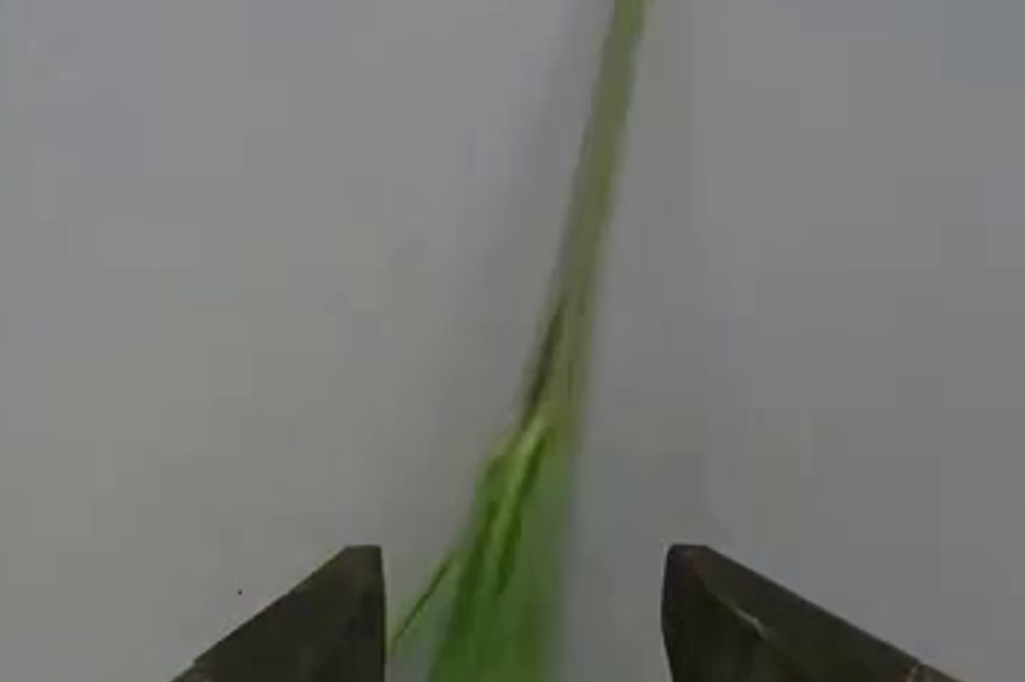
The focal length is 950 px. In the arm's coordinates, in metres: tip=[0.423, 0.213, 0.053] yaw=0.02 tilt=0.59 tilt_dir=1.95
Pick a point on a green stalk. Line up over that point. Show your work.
Green stalk: at (502, 566)
Going straight down, the gripper lands at: (564, 601)
Gap right in the picture ≈ -0.009 m
Gap up in the picture ≈ 0.006 m
Picture right, in the arm's axes = (cos(yaw), sin(yaw)) = (cos(0.02), sin(0.02)) = (1.000, 0.020)
Picture up, in the arm's axes = (-sin(yaw), cos(yaw)) = (-0.020, 1.000)
Move = gap right * picture right + gap up * picture up = -0.009 * (1.000, 0.020) + 0.006 * (-0.020, 1.000) = (-0.009, 0.006) m
Target = tip + move = (0.423, 0.213) + (-0.009, 0.006) = (0.414, 0.219) m
Distance to move = sqrt((-0.009)^2 + 0.006^2) = 0.011 m
Lined up before moving (within 0.02 m)? 0.011 < 0.02, so yes
